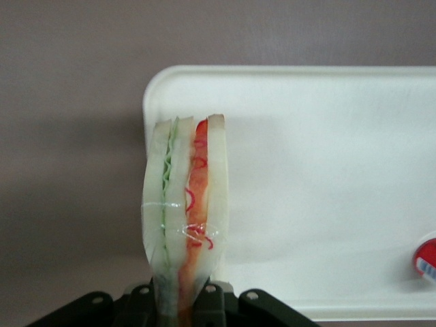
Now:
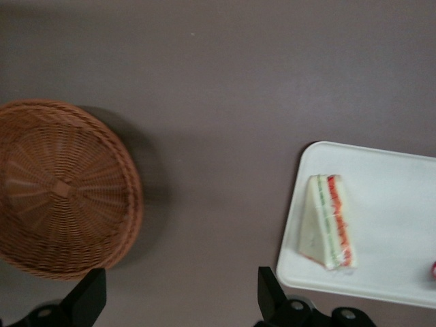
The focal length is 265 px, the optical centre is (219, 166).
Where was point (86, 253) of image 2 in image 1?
out of view
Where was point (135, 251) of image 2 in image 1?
out of view
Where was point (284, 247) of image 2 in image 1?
hidden
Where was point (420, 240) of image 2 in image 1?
[390, 217]
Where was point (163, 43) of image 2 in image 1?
out of view
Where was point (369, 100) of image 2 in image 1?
out of view
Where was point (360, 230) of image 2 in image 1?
[285, 217]
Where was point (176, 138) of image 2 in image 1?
out of view
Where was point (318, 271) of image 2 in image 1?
hidden
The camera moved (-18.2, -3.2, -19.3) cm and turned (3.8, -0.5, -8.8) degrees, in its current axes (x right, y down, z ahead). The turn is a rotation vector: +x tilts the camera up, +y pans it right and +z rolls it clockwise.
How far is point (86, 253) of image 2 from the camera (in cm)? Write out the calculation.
Match in image 1: out of view, so can't triangulate
Estimated depth ≈ 44.9 cm
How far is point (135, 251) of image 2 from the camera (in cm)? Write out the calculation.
Match in image 1: out of view, so can't triangulate
Estimated depth ≈ 47.4 cm
